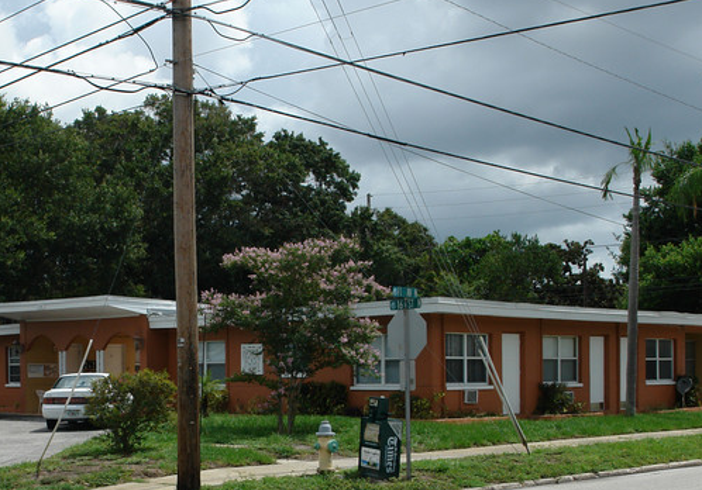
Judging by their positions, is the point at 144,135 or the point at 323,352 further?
the point at 144,135

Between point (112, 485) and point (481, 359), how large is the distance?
14755 millimetres

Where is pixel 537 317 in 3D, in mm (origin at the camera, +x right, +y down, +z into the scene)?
(5408, 2118, 29747)

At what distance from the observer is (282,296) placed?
73.8 ft

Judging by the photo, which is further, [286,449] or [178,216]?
[286,449]

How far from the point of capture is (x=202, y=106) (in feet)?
180

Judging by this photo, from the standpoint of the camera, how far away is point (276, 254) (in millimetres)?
23413

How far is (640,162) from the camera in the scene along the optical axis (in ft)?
98.3

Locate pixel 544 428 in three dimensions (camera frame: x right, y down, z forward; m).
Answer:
(4.73, 4.48, 24.78)

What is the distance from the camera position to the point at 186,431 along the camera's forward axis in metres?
15.4

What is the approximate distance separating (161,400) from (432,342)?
10.0 meters

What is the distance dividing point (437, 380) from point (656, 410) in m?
11.0

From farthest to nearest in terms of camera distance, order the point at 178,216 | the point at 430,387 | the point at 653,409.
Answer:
the point at 653,409 → the point at 430,387 → the point at 178,216

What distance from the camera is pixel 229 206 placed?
5223cm

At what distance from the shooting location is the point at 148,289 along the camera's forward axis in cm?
5402

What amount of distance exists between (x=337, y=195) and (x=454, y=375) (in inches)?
1173

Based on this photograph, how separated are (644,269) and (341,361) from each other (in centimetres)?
3211

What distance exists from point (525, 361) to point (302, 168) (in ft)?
88.3

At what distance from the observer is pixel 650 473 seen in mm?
19086

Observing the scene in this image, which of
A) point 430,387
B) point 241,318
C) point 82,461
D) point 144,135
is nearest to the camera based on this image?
point 82,461

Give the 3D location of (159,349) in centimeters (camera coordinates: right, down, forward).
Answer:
(-598, 329, 3183)

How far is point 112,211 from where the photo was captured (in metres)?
48.0

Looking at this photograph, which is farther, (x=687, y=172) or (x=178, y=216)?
(x=687, y=172)
